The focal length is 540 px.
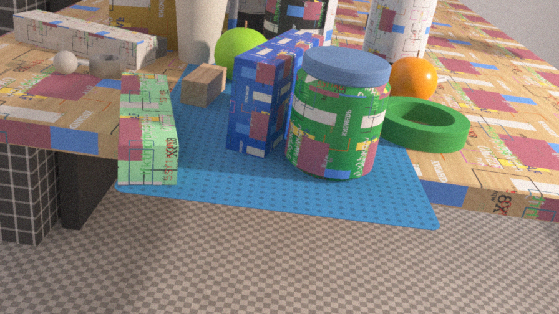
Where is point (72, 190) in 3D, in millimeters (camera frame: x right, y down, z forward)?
(-700, 113, 1817)

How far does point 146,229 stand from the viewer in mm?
1948

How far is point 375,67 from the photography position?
0.461 meters

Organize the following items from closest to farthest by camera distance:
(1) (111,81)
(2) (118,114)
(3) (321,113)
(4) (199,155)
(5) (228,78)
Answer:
(3) (321,113)
(4) (199,155)
(2) (118,114)
(1) (111,81)
(5) (228,78)

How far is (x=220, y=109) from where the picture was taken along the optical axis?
0.613 m

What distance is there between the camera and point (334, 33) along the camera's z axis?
1.049 meters

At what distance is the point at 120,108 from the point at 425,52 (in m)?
0.687

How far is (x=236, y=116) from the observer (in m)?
0.505

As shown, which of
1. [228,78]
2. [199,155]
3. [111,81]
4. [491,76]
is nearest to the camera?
[199,155]

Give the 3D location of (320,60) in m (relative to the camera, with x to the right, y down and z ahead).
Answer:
(0.035, -0.083, 0.460)

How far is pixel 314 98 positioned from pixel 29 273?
1.502 meters

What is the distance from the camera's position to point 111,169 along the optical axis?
2156mm

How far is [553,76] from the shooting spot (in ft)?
3.193

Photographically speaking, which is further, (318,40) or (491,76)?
(491,76)

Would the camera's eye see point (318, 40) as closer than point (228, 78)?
Yes

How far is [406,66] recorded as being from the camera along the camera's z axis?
689 millimetres

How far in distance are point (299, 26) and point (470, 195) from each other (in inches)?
13.52

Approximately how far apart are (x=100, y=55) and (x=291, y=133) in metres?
0.309

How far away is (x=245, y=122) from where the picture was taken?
0.504 metres

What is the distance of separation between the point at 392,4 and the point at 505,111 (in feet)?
0.712

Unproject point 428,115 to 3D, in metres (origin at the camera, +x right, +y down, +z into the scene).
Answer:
(0.182, -0.050, 0.655)

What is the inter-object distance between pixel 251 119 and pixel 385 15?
0.323 metres
